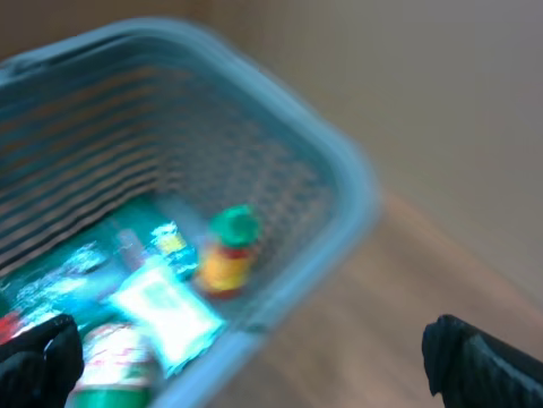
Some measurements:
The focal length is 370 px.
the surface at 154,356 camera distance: 42 cm
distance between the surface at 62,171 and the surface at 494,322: 66 cm
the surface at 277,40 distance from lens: 67 cm
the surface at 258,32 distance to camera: 68 cm
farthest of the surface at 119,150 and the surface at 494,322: The surface at 494,322
